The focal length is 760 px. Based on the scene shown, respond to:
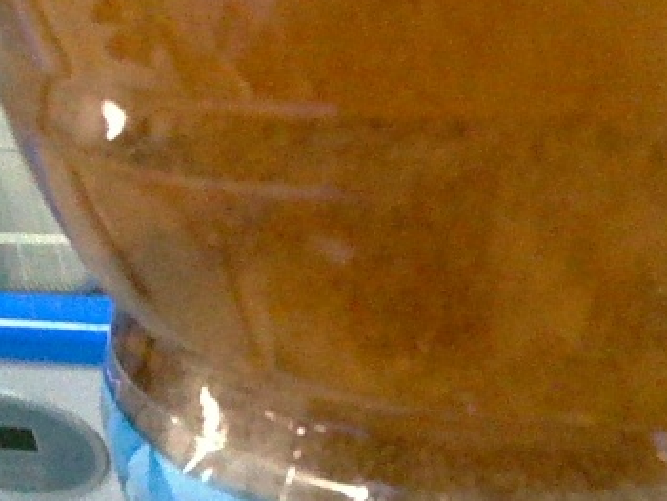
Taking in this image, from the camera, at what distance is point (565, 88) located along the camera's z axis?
0.074 m

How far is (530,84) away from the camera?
0.074 m

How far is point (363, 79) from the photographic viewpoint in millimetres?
75

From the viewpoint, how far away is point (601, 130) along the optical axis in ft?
0.246

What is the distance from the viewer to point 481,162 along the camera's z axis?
73mm

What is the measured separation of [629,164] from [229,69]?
0.137ft

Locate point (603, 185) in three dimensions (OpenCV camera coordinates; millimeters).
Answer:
(27, -6, 75)

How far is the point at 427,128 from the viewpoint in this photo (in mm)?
74

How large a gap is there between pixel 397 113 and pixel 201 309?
0.092 ft

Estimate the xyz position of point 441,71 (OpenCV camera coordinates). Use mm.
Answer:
(10, -17, 74)

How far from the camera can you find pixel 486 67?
7.3 centimetres

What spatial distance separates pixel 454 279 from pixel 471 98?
0.058ft

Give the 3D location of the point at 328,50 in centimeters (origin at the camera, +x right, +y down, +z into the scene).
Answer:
(0.0, -1.9, 7.5)

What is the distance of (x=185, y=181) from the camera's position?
0.079 m

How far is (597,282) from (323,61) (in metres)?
0.035

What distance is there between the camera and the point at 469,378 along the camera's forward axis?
75 mm

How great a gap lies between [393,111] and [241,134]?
0.016m
